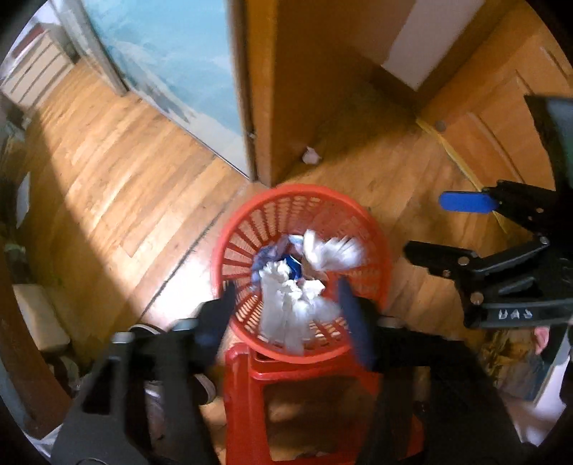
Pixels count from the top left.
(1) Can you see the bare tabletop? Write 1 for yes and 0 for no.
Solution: 0
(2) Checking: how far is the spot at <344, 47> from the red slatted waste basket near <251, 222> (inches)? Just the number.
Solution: 13
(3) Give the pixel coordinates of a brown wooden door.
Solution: <322, 89>
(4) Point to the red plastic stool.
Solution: <239, 398>
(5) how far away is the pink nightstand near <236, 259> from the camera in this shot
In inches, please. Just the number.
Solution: Not found.
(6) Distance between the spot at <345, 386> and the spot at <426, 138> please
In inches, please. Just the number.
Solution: 34
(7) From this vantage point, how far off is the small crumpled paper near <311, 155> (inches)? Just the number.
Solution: 22
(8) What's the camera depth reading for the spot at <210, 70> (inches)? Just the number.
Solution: 9
